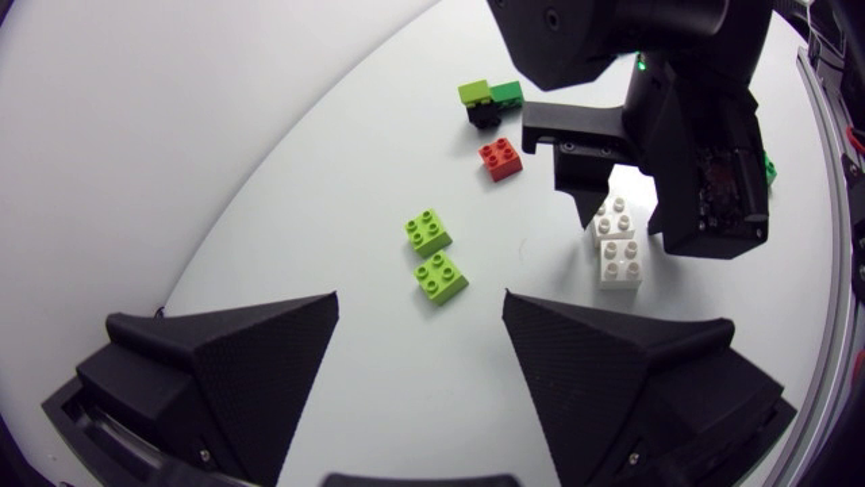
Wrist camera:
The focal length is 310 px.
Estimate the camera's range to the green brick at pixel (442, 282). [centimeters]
23.5 cm.
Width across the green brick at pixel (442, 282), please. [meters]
0.031 m.
